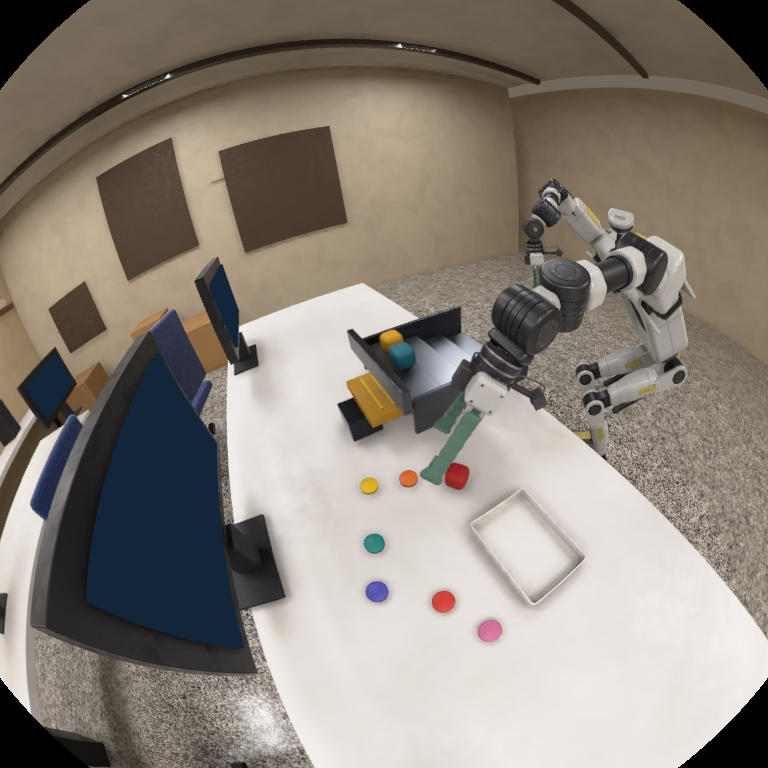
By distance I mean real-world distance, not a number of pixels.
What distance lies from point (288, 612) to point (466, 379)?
556 mm

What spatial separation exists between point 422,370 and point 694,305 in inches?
186.87

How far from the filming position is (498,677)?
288 mm

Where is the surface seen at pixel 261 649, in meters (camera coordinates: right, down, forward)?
(-0.544, 1.178, 0.828)

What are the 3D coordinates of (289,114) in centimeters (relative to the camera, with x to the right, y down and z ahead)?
(-107.7, -307.0, 218.5)

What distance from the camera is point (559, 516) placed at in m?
0.512

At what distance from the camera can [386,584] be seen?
475 mm

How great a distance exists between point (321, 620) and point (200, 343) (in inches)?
115.05

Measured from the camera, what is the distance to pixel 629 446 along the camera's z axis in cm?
133.7

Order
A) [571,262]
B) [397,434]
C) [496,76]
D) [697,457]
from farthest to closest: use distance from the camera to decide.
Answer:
[496,76] → [697,457] → [397,434] → [571,262]

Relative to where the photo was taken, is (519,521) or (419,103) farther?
(419,103)

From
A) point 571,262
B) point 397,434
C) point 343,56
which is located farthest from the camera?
point 343,56

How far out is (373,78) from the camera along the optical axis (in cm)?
220.4

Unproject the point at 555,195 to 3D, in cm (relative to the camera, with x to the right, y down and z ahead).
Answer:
(65.8, -72.3, 81.8)

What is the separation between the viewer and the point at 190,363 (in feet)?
4.830

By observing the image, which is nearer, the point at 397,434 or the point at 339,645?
the point at 339,645

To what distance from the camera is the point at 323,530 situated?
586 mm

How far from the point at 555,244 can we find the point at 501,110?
2.634 m

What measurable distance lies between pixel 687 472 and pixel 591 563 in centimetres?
161.9

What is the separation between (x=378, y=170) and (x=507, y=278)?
2261 mm

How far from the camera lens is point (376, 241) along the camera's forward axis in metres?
3.558

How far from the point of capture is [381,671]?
1.094 feet

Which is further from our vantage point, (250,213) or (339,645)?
(250,213)
